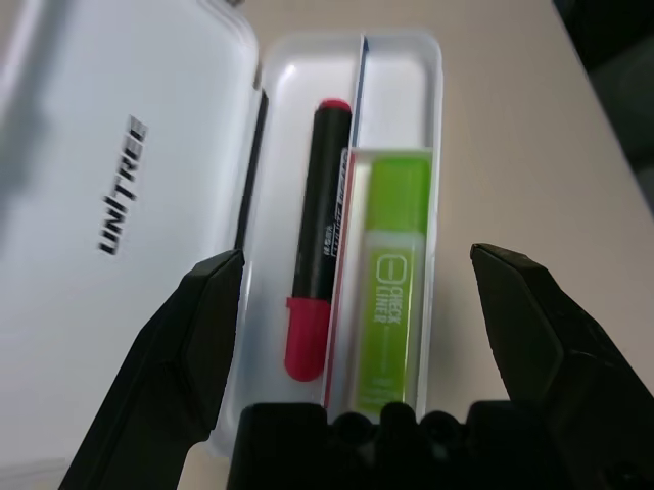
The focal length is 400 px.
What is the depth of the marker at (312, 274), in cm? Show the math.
Actual span ≈ 12.7 cm
Edge pixels: (300, 379), (334, 99)
Apparent span = √((334 − 300)² + (379 − 99)²) = 282 px
Distance = focal length × actual span ÷ apparent span = 400 × 12.7 ÷ 282 = 18.0 cm
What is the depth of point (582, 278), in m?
0.16
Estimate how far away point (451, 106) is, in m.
0.20
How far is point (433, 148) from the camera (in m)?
0.18
